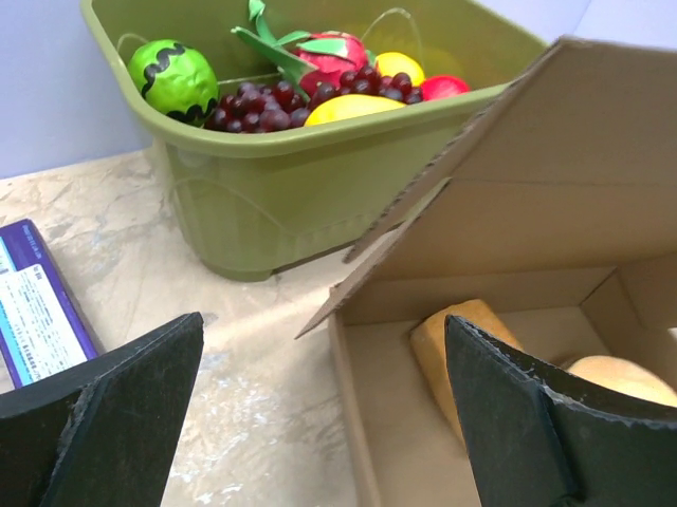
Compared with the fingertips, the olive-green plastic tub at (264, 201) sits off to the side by 1.8 inches left.
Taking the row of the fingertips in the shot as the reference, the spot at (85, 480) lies below it.
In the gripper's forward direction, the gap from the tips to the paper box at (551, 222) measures 3.0 inches.
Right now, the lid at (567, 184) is 4.5 inches from the gripper tips.
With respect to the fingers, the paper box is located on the right.
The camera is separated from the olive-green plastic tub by 11.2 inches.
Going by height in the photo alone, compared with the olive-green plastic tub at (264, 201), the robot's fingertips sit lower.
